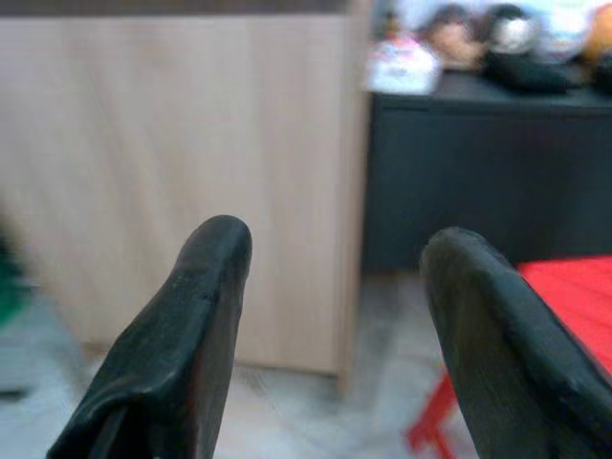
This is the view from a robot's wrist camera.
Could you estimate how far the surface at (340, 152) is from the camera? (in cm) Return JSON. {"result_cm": 45.5}
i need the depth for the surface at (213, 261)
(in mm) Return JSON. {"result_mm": 77}
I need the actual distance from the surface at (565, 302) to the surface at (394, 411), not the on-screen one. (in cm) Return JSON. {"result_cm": 47.5}
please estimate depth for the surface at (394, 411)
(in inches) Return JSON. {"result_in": 30.0}
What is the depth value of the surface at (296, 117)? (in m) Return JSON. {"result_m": 0.441}
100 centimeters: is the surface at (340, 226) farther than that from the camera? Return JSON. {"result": false}
